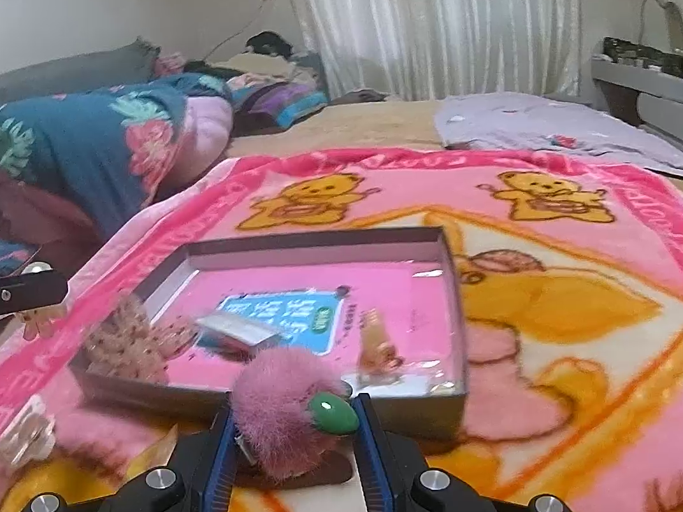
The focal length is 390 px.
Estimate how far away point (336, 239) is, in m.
0.408
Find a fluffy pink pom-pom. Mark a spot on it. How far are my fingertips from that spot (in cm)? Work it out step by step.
Where the fingertips would meet: pixel (299, 415), depth: about 12.9 cm
Fluffy pink pom-pom: pixel (273, 391), depth: about 11.6 cm
Ahead = object depth - fingertip depth = 11.6 - 12.9 = -1.3 cm
Right of the fingertips: about -0.8 cm
Down from the fingertips: about -1.1 cm
Total distance = sqrt(ahead^2 + right^2 + down^2) = sqrt((-1.3)^2 + (-0.8)^2 + (-1.1)^2) = 1.9 cm
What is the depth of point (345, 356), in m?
0.294
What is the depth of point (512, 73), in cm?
201.2
